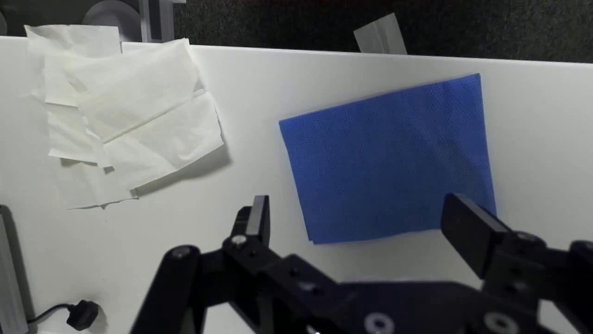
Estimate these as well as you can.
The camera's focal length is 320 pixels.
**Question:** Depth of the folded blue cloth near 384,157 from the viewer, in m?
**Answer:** 0.414 m.

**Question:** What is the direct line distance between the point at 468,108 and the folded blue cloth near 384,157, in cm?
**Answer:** 11.2 cm.

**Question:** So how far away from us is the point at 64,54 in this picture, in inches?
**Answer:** 18.4 in.

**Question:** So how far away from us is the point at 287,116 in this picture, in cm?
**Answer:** 43.1 cm.

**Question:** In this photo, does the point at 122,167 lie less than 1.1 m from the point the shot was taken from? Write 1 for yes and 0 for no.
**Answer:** 1

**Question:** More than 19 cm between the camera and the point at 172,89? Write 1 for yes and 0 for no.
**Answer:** 1

